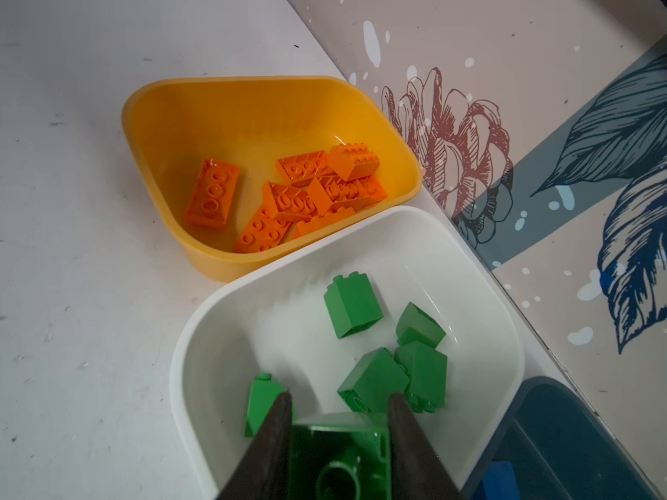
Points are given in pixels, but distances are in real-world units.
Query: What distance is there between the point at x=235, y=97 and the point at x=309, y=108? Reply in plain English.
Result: The distance is about 92 mm.
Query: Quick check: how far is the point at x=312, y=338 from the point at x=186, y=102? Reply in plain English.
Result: That's roughly 213 mm.
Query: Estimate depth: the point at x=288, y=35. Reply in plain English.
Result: The camera is 443 mm from the point at x=288, y=35.
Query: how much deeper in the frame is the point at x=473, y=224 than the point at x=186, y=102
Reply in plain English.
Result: The point at x=473, y=224 is farther by 157 mm.
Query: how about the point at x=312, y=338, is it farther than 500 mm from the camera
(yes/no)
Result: no
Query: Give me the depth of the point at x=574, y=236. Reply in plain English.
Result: That's 313 mm.
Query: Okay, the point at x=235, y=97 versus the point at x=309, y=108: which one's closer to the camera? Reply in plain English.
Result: It looks like the point at x=235, y=97 is nearer.
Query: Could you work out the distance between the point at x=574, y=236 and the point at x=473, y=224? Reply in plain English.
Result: My estimate is 113 mm.
